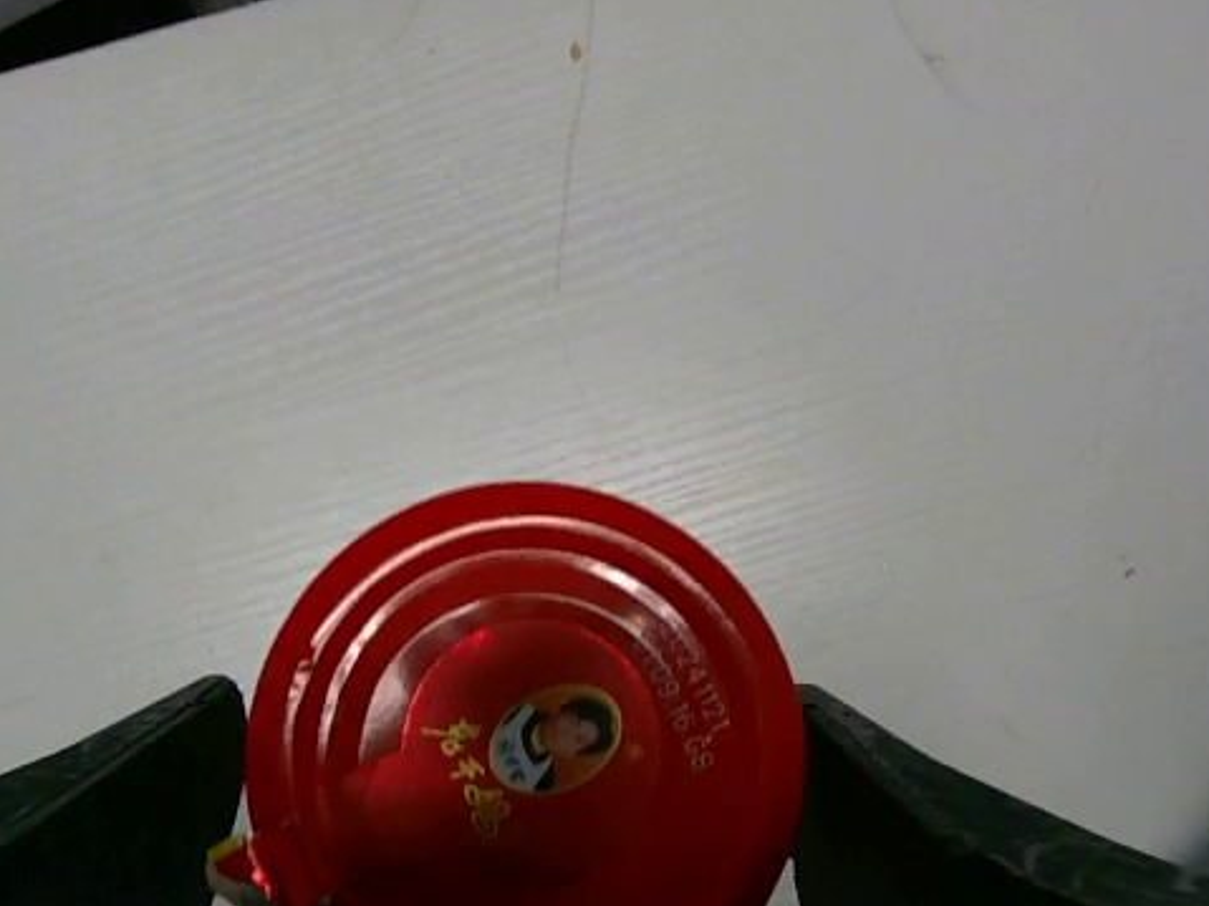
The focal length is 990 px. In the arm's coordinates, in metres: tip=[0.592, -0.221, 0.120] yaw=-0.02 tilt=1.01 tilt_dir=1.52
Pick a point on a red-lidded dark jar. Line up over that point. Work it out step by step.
Red-lidded dark jar: pixel (523, 735)
Going straight down, the gripper lands at: (505, 703)
Offset right in the picture: about 0.002 m
Offset up in the picture: about -0.004 m
Picture right, in the arm's axes = (cos(yaw), sin(yaw)) = (cos(-0.02), sin(-0.02)) = (1.000, -0.020)
Picture up, in the arm's axes = (-sin(yaw), cos(yaw)) = (0.020, 1.000)
Move = offset right * picture right + offset up * picture up = 0.002 * (1.000, -0.020) + (-0.004) * (0.020, 1.000) = (0.002, -0.004) m
Goal = tip + move = (0.592, -0.221) + (0.002, -0.004) = (0.594, -0.225) m
Distance to move = sqrt(0.002^2 + (-0.004)^2) = 0.004 m
Lined up already (within 0.02 m)? 0.004 < 0.02, so yes
